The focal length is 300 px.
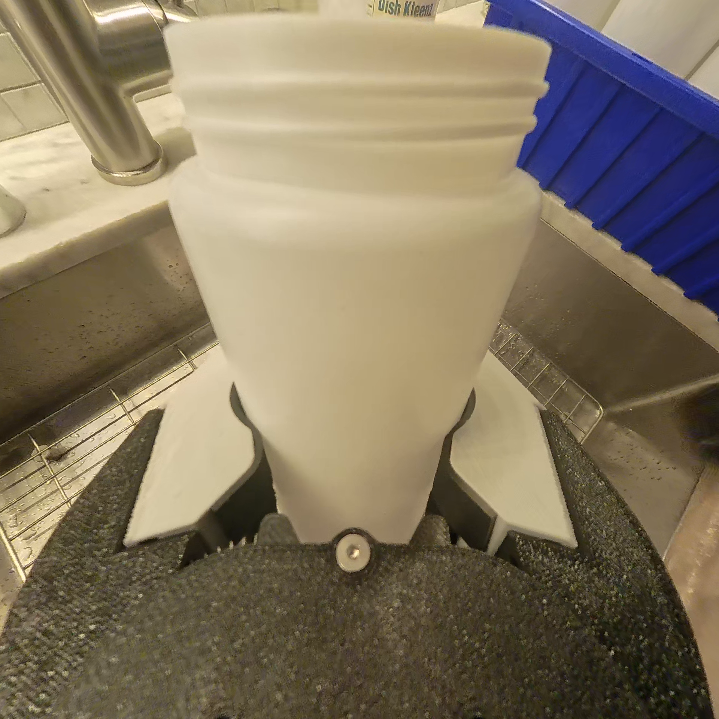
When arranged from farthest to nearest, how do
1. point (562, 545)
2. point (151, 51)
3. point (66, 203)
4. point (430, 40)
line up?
point (66, 203)
point (151, 51)
point (562, 545)
point (430, 40)

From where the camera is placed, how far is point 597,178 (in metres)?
0.261

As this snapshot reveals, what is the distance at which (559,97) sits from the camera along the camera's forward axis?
0.820ft

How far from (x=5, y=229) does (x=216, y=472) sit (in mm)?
274

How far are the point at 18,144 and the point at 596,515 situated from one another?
41.9 centimetres

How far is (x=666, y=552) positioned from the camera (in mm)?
198

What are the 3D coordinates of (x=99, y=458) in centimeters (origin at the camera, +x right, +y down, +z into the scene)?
(-26.8, 10.2, 31.0)

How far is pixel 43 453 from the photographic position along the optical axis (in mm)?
301

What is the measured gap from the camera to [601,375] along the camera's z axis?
14.42 inches

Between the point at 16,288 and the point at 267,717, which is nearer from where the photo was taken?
the point at 267,717

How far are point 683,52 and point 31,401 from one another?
0.597m

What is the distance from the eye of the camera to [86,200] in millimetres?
228

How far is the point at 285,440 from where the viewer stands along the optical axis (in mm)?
69

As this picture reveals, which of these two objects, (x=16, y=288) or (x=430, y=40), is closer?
(x=430, y=40)

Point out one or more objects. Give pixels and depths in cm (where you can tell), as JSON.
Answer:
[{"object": "pale counter", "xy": [58, 202], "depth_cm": 22.4}, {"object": "blue bin", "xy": [630, 148], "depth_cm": 23.6}, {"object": "steel faucet", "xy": [112, 128], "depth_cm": 20.9}, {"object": "white bottle", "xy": [350, 272], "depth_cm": 4.1}, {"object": "steel sink", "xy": [583, 319], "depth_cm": 34.4}, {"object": "wet wire grid", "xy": [97, 420]}]

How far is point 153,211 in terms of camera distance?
236mm

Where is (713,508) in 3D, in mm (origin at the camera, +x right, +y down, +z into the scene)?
(230, 97, 196)

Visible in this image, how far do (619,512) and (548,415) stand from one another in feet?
0.093
